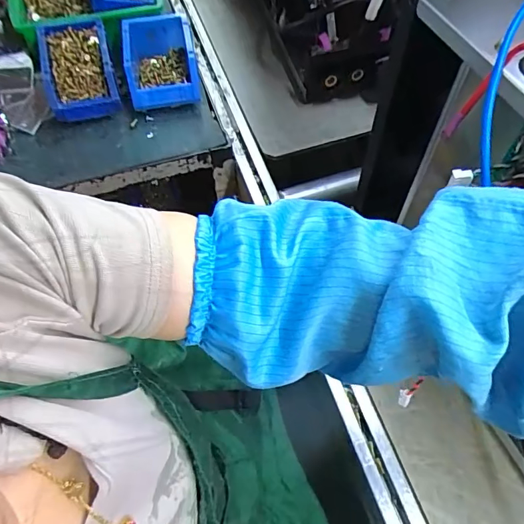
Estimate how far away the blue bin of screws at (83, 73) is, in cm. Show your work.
Edges: (64, 24), (86, 120)
True span: about 15.7 cm
Span in the image = sqrt((86 - 64)^2 + (120 - 24)^2) = 98 px
Focal length: about 450 px
Depth = focal length * true span / span in the image = 450 * 15.7 / 98 = 72.1 cm
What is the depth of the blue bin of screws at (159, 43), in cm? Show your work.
Edges: (152, 16), (166, 107)
True span: about 15.1 cm
Span in the image = sqrt((166 - 152)^2 + (107 - 16)^2) = 92 px
Depth = focal length * true span / span in the image = 450 * 15.1 / 92 = 73.9 cm
